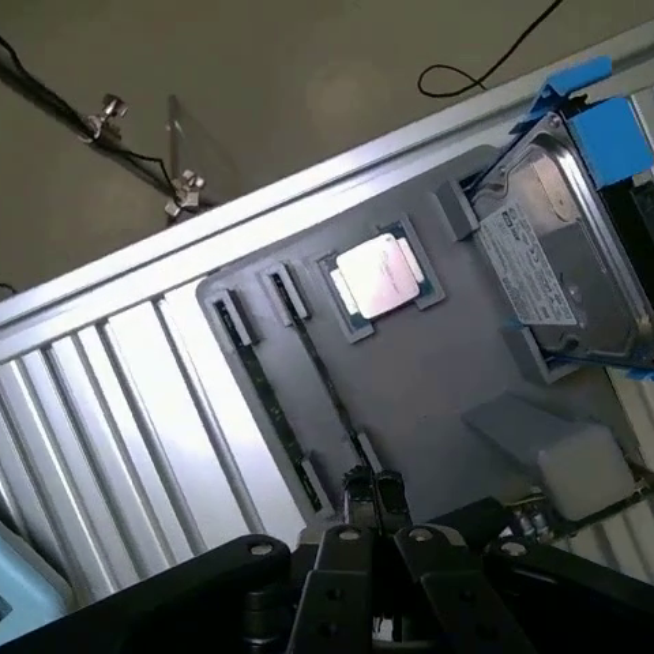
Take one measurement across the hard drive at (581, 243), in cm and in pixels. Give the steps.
Physical size ≈ 10.1 cm
Edges: (525, 134), (646, 369)
Size in the image = √((646 − 525)² + (369 − 134)²) = 264 px
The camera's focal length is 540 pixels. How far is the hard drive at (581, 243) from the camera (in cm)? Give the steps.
Distance from the camera = focal length × physical size / size in the image = 540 × 10.1 / 264 = 20.7 cm
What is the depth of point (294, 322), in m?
0.31
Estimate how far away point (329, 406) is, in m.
0.33
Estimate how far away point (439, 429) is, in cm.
32.8
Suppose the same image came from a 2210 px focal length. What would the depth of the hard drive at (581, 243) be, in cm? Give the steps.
Distance from the camera = focal length × physical size / size in the image = 2210 × 10.1 / 264 = 84.5 cm
